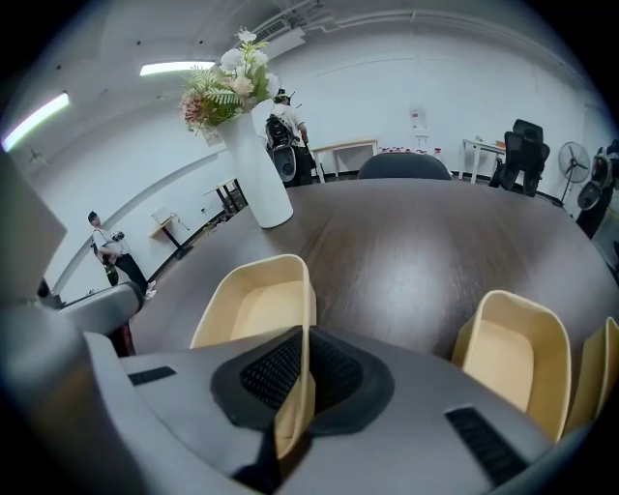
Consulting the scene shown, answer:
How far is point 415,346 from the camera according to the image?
9.7 centimetres

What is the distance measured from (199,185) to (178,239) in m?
1.251

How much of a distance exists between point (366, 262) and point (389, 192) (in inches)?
8.85

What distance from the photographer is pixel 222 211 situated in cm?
319.6

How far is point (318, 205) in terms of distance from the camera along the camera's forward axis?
1.111ft

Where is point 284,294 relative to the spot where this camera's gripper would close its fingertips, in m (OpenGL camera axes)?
(-0.020, 0.009, -0.049)

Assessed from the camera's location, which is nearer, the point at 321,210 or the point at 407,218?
the point at 407,218

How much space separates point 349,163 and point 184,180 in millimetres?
3419

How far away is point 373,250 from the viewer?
0.625ft

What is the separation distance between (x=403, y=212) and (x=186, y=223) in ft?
11.848

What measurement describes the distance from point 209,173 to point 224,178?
1.341 feet

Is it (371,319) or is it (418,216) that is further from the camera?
(418,216)

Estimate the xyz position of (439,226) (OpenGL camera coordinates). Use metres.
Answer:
(0.206, 0.044, -0.185)

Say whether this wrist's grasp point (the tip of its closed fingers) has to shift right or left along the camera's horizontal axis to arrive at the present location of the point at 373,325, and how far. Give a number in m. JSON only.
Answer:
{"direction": "right", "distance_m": 0.067}

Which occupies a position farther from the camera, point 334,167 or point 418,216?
point 334,167

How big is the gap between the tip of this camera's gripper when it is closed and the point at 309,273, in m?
0.092

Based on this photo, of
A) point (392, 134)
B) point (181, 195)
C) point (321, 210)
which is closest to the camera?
point (321, 210)

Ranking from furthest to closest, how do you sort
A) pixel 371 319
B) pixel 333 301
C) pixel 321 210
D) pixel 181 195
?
1. pixel 181 195
2. pixel 321 210
3. pixel 333 301
4. pixel 371 319

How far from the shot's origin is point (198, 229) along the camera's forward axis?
276.6 centimetres

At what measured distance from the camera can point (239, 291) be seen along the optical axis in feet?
0.515

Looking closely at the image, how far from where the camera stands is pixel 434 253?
0.511 feet

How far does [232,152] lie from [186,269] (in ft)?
0.990

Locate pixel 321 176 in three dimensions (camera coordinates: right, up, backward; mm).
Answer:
(197, 1273, -2222)

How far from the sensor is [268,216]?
0.304 m

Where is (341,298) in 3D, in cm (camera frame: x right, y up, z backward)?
(3.5, -4.8, -15.4)

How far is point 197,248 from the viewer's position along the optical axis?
1.241 feet

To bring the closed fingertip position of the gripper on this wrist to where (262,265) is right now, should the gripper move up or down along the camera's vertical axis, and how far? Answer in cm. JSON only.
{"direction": "up", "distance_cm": 4.1}
